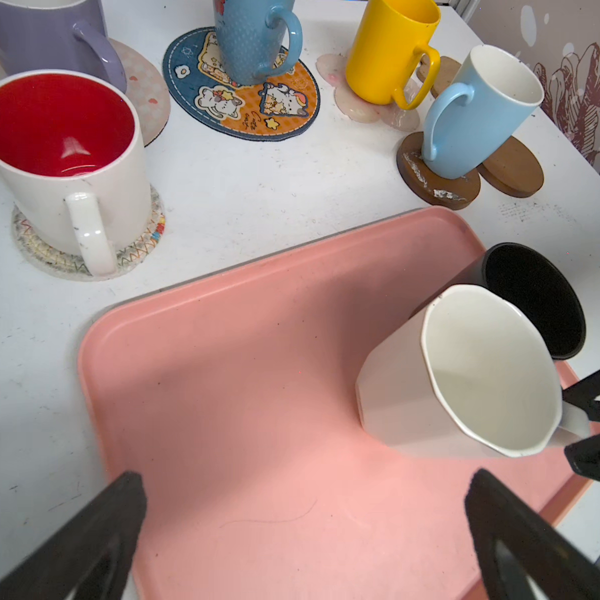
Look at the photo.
the yellow mug at pixel (396, 28) ahead of fingertips along the gripper's pointing direction - 374 mm
range to the light blue mug at pixel (493, 94) from gripper tips - 351 mm
the cartoon-printed blue round coaster at pixel (266, 111) sideways distance from gripper - left: 40 mm
in-plane offset from the tool axis to the yellow mug at pixel (396, 28) - right: 100 mm, up: 161 mm
wrist frame vert delta from the tool axis to the cartoon-printed blue round coaster at pixel (266, 111) - up: 88 mm
